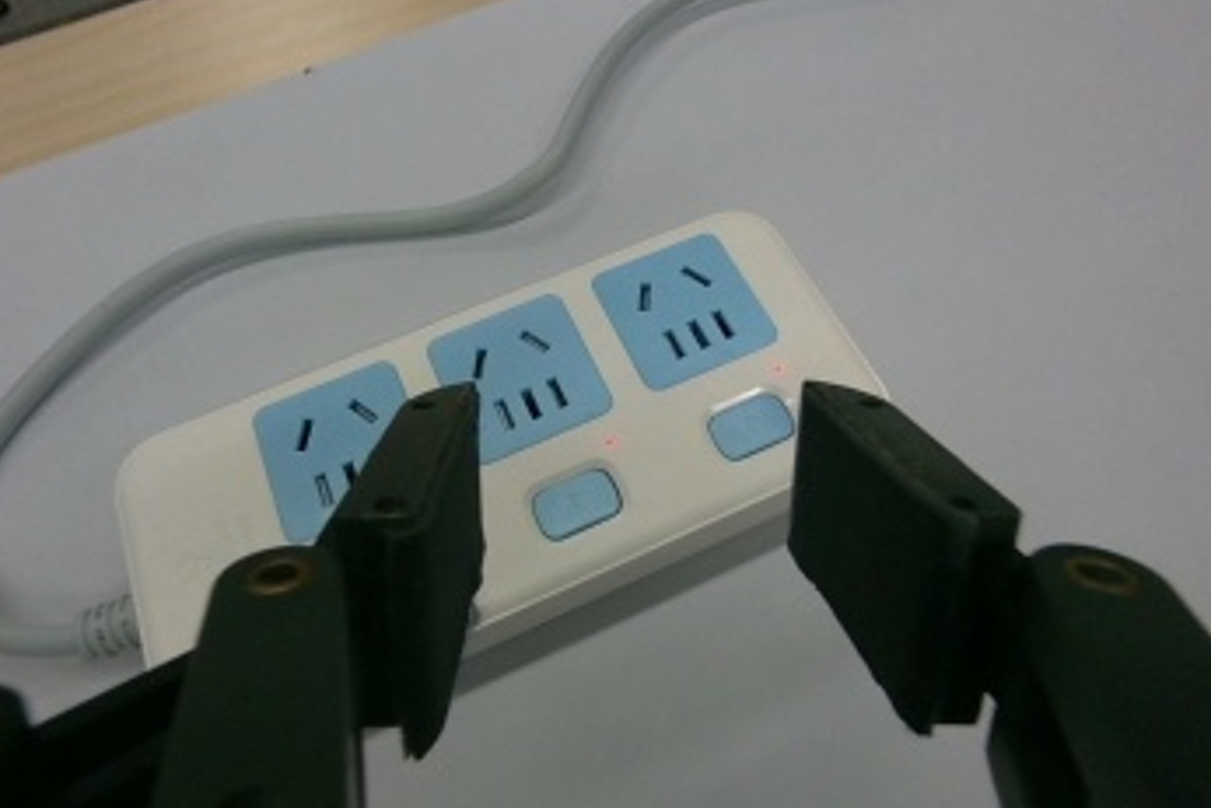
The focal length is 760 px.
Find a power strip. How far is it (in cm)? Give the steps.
Position in the image: (635, 362)
Edges: (435, 323), (551, 616)
Size in the image = sqrt((551 - 435)^2 + (616 - 323)^2) = 315 px
Actual size ≈ 7.2 cm
Distance = focal length * actual size / size in the image = 760 * 7.2 / 315 = 17.4 cm
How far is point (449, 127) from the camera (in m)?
0.247
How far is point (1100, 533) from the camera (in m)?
0.183
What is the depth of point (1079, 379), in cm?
20.0
